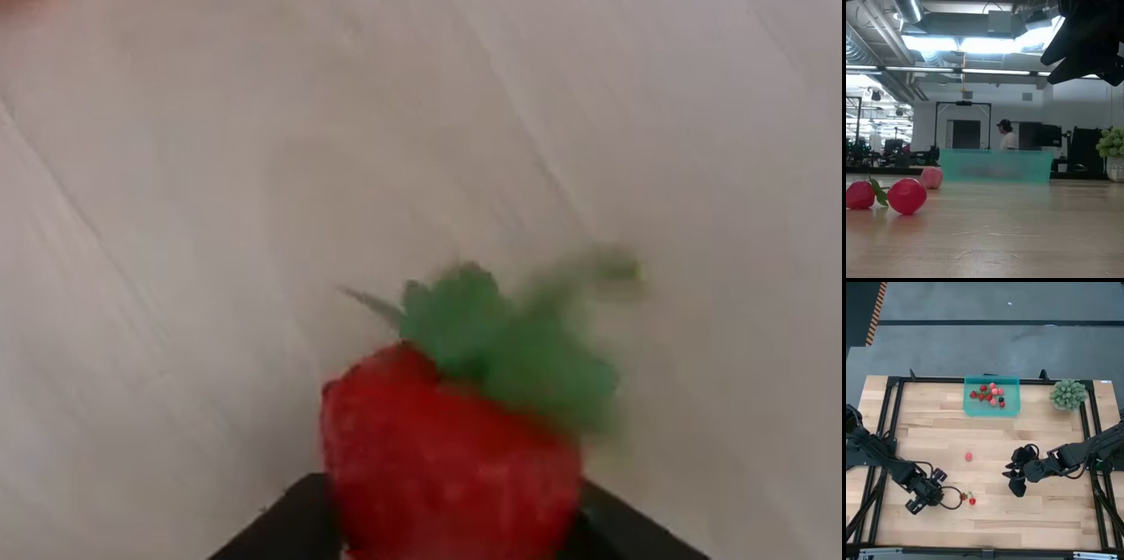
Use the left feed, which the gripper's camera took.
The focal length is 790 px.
I want to know the distance between the gripper fingertips and the strawberry near (453,457). I need it in centimeters.
It measures 2.4 centimeters.
